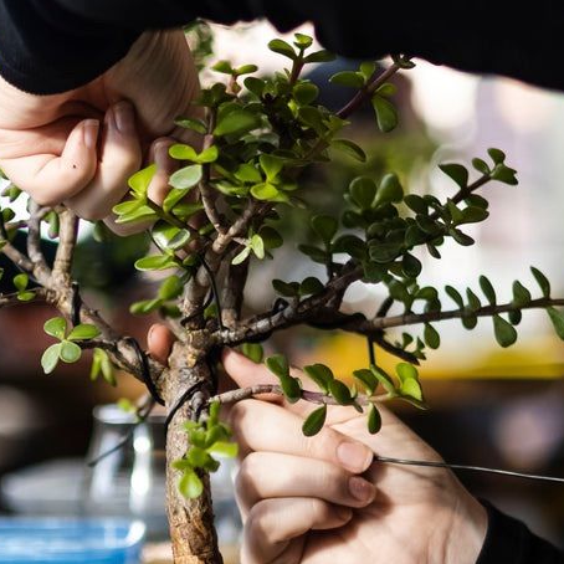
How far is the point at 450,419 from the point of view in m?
3.82

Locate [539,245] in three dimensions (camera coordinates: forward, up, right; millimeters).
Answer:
(7027, 155, 1100)

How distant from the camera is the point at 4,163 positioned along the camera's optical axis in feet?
2.88

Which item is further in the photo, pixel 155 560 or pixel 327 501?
pixel 155 560

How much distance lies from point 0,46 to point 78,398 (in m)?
3.27

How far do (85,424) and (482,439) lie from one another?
3.25 ft

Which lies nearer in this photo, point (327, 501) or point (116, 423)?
point (327, 501)

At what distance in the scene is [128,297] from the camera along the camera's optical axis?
10.9 ft

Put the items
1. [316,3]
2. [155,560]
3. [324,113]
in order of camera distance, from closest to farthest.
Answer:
[316,3], [324,113], [155,560]

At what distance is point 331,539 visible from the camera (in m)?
0.94

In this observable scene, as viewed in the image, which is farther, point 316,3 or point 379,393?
point 379,393

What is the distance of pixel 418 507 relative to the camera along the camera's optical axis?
36.8 inches

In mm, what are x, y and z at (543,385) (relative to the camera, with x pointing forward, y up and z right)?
(3785, -240, 602)

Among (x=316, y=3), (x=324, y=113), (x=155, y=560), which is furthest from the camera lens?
(x=155, y=560)

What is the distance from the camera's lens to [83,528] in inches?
46.6

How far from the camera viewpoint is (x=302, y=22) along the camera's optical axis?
0.69 metres

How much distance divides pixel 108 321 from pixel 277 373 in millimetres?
133

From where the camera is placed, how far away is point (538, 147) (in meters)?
6.97

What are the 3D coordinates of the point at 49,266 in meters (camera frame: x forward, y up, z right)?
(0.93, 0.01, -0.13)

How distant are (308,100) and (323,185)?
21 centimetres

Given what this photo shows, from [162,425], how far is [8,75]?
0.60m

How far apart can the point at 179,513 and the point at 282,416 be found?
0.09m

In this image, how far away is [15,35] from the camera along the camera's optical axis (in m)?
0.76
